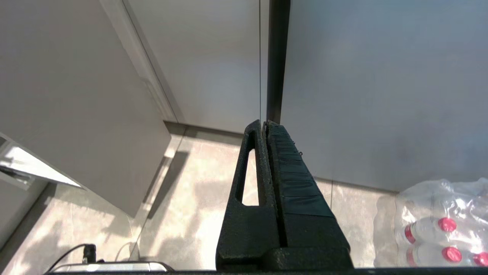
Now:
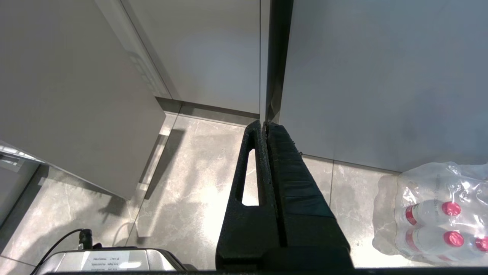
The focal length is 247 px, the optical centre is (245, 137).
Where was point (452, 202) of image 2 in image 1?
[447, 218]
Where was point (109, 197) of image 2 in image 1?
[112, 216]
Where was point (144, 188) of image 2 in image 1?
[147, 208]
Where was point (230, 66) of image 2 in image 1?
[232, 91]
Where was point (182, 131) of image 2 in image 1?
[186, 153]
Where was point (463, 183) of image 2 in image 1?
[456, 199]
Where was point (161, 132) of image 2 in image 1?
[165, 154]
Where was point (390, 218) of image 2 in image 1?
[391, 238]
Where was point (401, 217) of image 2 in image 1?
[401, 236]
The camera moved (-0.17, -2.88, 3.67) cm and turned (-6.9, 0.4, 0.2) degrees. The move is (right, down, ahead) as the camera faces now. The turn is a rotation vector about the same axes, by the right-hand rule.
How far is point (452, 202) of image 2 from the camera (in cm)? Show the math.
In image 1: (447, 218)
Lens distortion: too large to triangulate
Estimated depth ≈ 54.8 cm
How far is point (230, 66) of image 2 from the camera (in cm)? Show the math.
In image 1: (232, 91)
Lens distortion: small
Corrected for the turn = (232, 91) rotated by (6.9, -0.4, -0.2) degrees = (230, 59)
Disparity in y = 59 - 66 = -7 px, too small to triangulate
Estimated depth ≈ 62.9 cm
